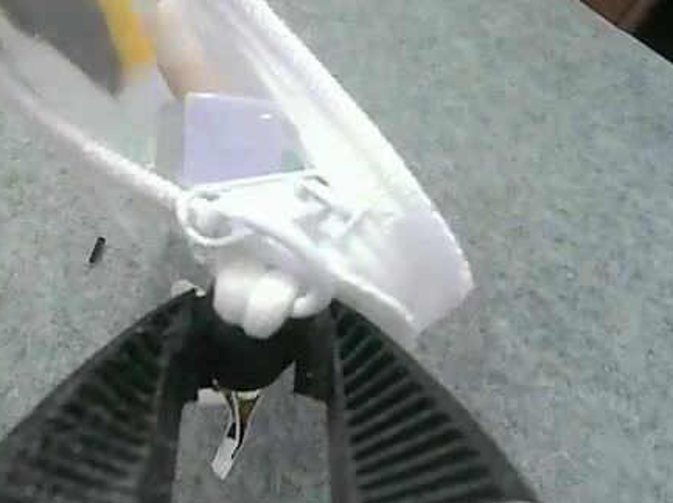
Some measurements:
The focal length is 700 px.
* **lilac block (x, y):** column 233, row 138
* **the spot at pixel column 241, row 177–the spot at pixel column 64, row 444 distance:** 2 inches
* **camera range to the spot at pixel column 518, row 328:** 12 inches
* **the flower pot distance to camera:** no flower pot visible
